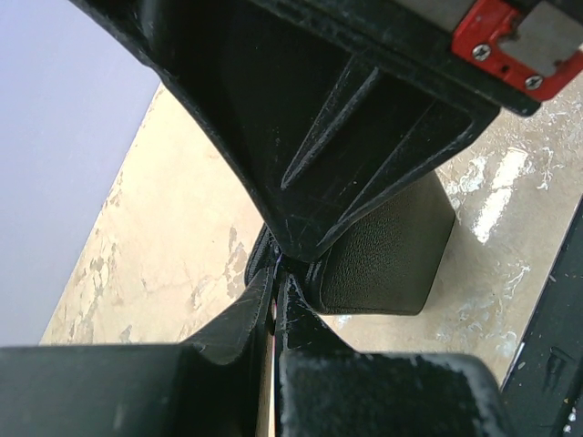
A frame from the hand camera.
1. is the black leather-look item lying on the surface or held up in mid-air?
It appears to be resting on the surface.
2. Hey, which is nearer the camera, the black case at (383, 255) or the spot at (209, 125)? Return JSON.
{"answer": "spot at (209, 125)"}
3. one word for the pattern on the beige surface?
mottled
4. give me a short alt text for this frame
Dark gripper fingers reach toward a black leather-look item on a beige mottled surface.
